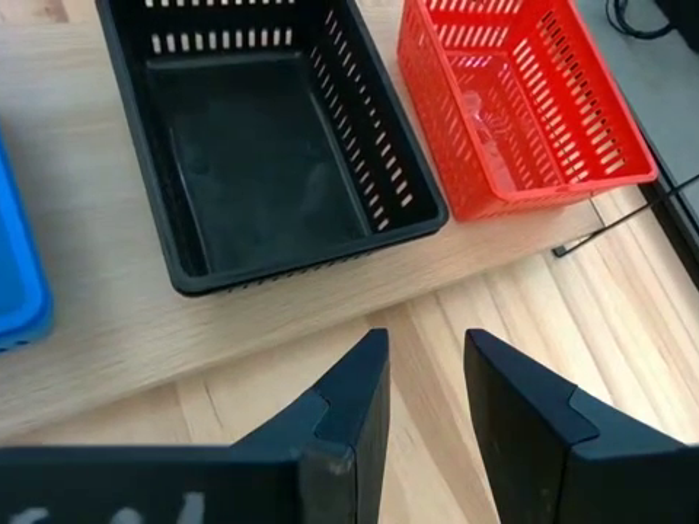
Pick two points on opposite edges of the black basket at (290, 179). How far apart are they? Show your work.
Physical size ≈ 11.3 cm
Edge pixels: (138, 152), (389, 84)
Size in pixels = √((389 - 138)² + (152 - 84)²) = 260 px
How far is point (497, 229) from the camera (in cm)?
29.0
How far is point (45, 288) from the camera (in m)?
0.15
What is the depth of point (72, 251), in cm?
21.1
